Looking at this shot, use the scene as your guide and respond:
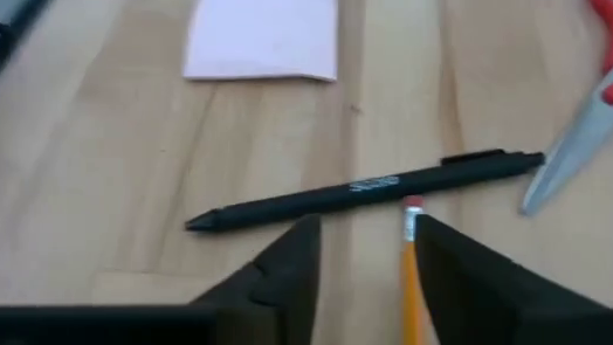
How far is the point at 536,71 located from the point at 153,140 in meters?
0.19

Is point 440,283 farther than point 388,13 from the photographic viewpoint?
No

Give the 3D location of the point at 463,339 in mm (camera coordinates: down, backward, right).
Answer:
(33, -74, 31)

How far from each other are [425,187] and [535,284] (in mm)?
87

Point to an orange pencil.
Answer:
[410,268]

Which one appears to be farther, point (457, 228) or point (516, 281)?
point (457, 228)

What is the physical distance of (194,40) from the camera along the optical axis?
194 millimetres

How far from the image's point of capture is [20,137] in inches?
7.06

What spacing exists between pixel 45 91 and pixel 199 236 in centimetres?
11.7

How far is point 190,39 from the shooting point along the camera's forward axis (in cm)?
19.5

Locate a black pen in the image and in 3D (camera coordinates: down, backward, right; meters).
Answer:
(364, 191), at (0.007, -0.146, 0.023)

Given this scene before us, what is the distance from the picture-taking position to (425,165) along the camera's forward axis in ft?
0.52

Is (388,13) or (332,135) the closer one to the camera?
(332,135)

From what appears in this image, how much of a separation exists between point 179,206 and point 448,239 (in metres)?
0.11

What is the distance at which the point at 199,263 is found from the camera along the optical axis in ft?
0.47

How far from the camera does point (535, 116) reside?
16.7cm

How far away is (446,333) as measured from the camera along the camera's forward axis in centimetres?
8.2

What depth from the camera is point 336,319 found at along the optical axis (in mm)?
131

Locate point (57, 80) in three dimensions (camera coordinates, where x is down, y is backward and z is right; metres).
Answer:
(-0.047, -0.196, -0.125)
